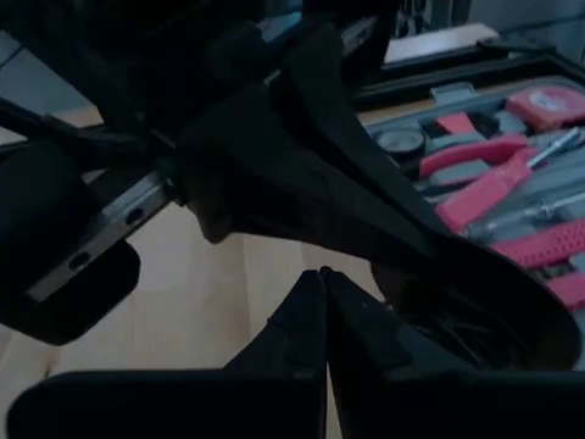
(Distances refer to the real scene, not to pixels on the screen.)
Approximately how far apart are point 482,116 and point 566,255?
17.0 cm

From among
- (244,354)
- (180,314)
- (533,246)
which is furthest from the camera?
(180,314)

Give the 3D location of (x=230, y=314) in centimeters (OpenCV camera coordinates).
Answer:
(-4.1, 6.3, 26.3)

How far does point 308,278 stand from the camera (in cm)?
10.0

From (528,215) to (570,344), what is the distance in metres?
0.190

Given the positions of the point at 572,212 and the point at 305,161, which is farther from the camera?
the point at 572,212

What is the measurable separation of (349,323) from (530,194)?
0.810 ft

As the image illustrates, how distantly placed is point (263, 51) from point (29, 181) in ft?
0.257

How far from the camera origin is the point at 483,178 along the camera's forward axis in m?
0.250

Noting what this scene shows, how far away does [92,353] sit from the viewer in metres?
0.256

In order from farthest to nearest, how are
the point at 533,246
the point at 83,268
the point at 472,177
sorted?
1. the point at 472,177
2. the point at 533,246
3. the point at 83,268

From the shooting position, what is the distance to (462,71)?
16.79 inches

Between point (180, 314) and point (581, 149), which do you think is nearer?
point (180, 314)

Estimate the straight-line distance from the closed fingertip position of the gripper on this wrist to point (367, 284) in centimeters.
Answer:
16.2

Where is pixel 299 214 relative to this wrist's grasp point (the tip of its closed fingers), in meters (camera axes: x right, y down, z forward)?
(-0.007, -0.021, 0.014)

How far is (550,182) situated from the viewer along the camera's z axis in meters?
0.274

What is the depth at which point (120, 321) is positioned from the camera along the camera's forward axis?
0.272m

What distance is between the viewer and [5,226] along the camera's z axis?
8.7cm

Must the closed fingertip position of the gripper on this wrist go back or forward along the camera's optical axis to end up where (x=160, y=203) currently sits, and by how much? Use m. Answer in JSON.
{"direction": "forward", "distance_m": 0.019}

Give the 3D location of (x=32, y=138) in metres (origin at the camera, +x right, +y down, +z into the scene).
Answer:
(-0.267, -0.083, 0.398)

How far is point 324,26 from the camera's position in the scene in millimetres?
125

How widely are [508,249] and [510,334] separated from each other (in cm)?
15.2

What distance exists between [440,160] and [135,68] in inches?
10.21

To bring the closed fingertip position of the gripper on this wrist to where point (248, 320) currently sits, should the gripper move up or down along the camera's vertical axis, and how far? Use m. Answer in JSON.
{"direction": "down", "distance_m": 0.047}

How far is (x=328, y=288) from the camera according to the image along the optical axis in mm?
93

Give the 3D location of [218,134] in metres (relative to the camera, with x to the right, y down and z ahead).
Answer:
(-0.020, -0.023, 0.107)

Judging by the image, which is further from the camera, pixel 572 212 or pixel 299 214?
pixel 572 212
